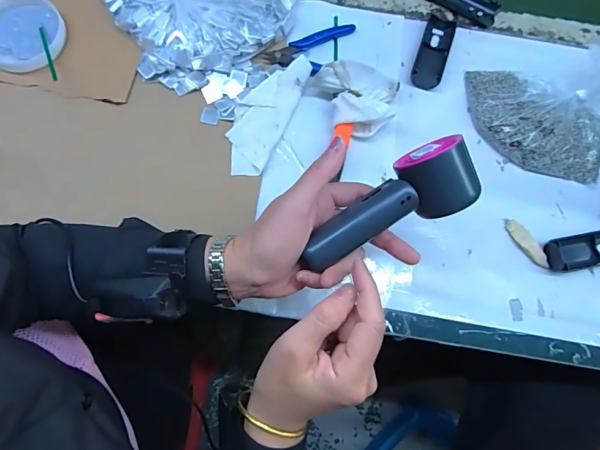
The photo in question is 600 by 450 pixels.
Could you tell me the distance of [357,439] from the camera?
103.0 cm

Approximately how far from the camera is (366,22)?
50.3cm

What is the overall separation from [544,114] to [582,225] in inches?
5.34

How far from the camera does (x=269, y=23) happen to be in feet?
1.513

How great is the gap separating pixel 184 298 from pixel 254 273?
63 mm

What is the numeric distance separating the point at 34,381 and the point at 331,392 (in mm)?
196

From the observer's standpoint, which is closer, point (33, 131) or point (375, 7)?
point (33, 131)

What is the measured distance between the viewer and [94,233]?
0.334m

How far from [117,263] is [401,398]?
3.148 ft

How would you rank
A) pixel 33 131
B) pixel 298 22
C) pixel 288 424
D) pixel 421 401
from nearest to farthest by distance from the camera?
pixel 288 424 < pixel 33 131 < pixel 298 22 < pixel 421 401

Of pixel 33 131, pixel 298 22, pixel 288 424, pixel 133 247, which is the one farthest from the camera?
pixel 298 22

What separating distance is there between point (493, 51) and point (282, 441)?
0.524 metres

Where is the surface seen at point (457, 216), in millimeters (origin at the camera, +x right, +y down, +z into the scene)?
(180, -9, 440)

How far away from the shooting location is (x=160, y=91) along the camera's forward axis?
1.498 ft

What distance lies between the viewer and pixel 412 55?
1.614ft

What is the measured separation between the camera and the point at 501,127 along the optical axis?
452 mm

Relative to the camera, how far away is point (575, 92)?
46.7 cm

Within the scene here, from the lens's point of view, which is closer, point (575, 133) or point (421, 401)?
point (575, 133)

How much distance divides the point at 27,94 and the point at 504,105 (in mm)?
572

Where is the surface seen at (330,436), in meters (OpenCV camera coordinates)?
(0.082, 0.574, 1.026)

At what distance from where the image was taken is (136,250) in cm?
31.3

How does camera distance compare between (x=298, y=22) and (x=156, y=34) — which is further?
(x=298, y=22)

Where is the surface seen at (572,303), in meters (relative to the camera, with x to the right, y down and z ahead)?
(0.298, 0.087, 0.426)
